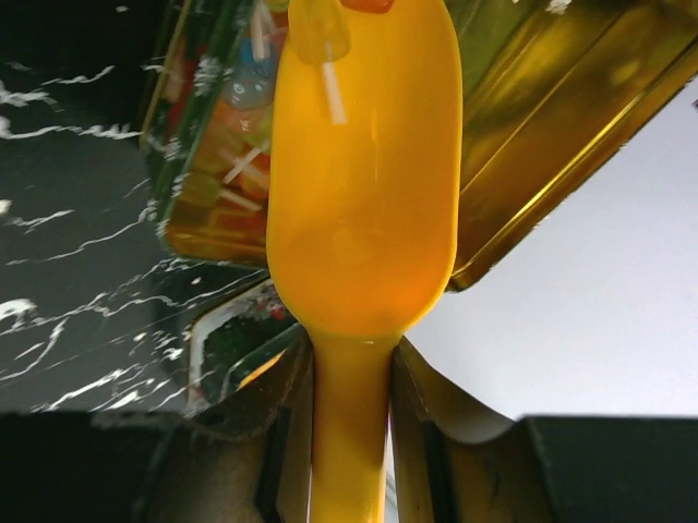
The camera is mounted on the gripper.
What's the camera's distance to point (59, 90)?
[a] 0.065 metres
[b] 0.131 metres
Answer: [b] 0.131 metres
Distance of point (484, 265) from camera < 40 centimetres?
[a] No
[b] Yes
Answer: [b] Yes
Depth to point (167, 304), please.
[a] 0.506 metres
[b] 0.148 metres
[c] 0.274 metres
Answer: [c] 0.274 metres
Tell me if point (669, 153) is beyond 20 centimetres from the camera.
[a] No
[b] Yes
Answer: [b] Yes
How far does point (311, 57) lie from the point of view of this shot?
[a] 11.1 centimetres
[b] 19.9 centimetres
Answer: [a] 11.1 centimetres
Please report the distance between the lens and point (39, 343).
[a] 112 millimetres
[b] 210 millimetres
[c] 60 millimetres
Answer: [b] 210 millimetres
